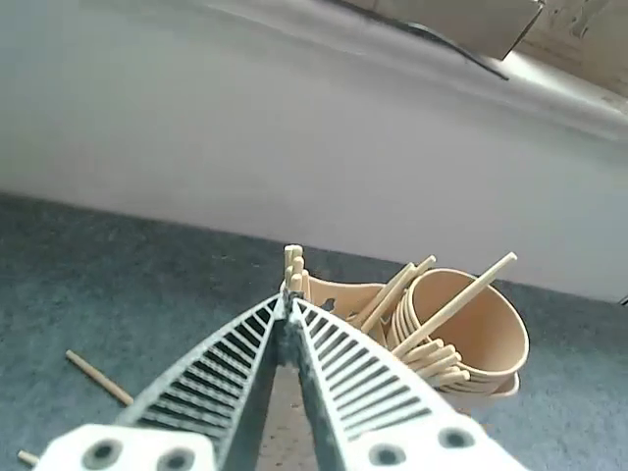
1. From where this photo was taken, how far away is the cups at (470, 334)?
About 29.5 cm
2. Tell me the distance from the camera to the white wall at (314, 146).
About 43.3 cm
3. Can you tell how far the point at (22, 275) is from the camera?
About 38.9 cm
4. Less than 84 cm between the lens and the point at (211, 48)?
Yes
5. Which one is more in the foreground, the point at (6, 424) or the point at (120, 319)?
The point at (6, 424)
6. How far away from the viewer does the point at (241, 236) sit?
About 50.6 cm
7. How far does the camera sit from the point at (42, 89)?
About 37.6 cm
